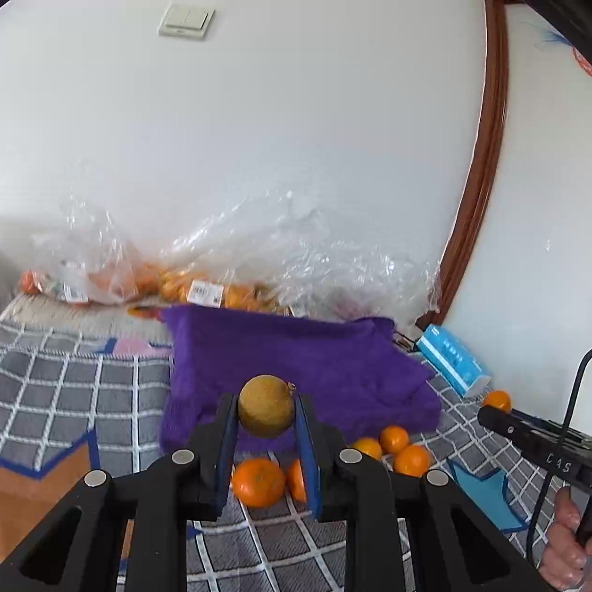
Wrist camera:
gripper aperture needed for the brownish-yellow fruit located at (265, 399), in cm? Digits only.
2
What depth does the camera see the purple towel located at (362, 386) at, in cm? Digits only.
38
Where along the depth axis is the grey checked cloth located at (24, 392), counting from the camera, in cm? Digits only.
21
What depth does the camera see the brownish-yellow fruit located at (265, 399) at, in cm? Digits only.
11
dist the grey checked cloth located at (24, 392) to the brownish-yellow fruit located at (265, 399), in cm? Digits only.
26
